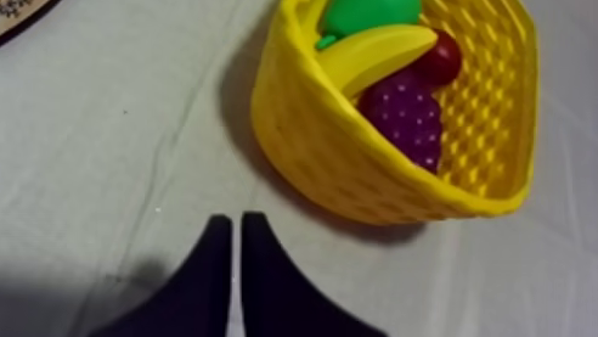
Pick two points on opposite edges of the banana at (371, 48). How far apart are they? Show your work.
Actual size ≈ 3.2 cm
Opposite edges: (361, 33), (389, 74)
Apparent size = √((389 - 361)² + (74 - 33)²) = 50 px
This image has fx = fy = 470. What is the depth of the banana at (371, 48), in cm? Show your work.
Distance = focal length × actual size / apparent size = 470 × 3.2 / 50 = 30.1 cm
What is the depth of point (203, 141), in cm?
28.5
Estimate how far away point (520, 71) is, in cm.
30.6
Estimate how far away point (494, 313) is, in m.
0.321
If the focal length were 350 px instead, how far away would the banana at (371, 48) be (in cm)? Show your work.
Distance = focal length × actual size / apparent size = 350 × 3.2 / 50 = 22.4 cm
